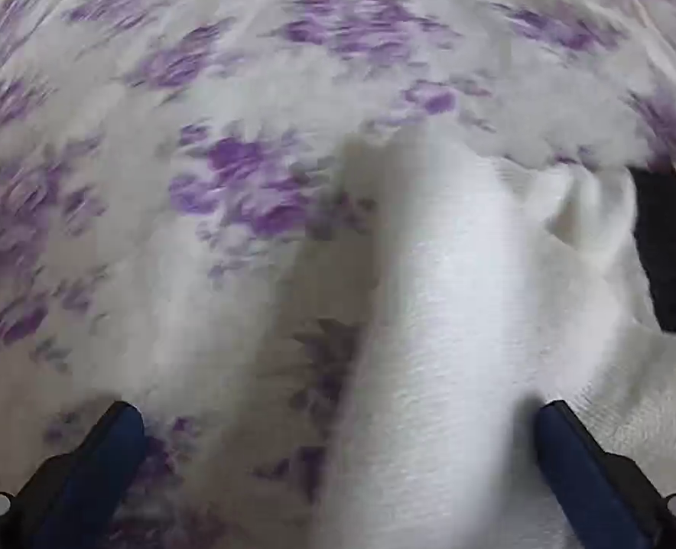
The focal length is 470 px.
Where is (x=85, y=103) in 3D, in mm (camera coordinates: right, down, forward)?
(-106, -72, 168)

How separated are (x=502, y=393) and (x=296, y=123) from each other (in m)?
0.109

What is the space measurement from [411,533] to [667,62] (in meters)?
0.221

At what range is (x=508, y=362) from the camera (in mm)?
100

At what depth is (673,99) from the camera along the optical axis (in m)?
0.155

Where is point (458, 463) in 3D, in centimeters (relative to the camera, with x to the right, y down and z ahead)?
(2.4, 3.7, 8.5)

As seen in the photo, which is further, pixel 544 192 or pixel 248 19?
pixel 248 19

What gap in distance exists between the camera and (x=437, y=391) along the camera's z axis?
0.297ft

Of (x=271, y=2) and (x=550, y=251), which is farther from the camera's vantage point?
(x=271, y=2)

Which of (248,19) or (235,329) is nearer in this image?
(235,329)

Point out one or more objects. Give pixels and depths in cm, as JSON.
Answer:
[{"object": "sweater", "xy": [433, 311], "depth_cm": 9.8}]

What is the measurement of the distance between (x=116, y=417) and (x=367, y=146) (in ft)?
0.363

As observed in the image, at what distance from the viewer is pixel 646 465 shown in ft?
0.292

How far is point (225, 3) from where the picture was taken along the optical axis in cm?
19.4

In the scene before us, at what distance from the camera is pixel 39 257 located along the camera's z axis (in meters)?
0.126

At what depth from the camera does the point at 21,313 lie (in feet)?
0.374

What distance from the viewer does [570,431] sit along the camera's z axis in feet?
0.281

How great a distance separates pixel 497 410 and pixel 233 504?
0.203ft
